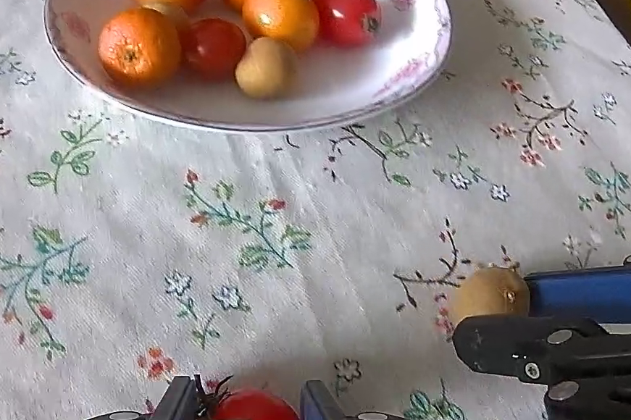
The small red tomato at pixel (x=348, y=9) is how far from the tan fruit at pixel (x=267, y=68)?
Just about 5.3 cm.
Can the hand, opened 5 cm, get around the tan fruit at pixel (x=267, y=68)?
Yes.
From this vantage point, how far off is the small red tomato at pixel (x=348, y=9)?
Close to 21.8 cm.
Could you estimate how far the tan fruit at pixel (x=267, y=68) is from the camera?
I'd estimate 20.4 cm.
